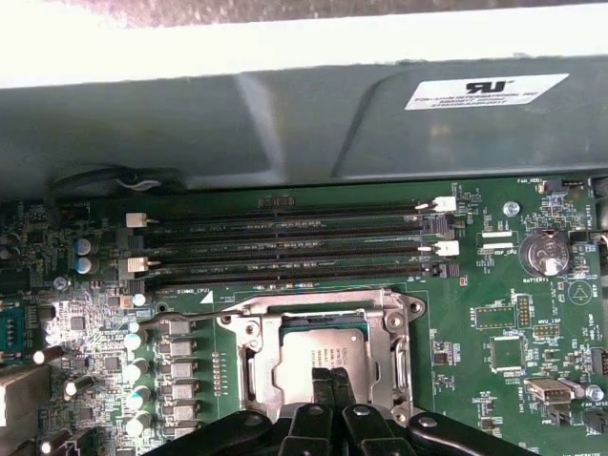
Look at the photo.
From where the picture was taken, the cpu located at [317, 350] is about 18 cm away.
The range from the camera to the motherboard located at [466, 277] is 19 cm.
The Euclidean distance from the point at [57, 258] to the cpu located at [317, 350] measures 14 cm.
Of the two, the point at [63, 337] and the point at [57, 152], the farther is the point at [63, 337].
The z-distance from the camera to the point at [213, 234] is 19 cm.
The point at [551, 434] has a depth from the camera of 19 cm.
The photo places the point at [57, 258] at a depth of 19 cm.
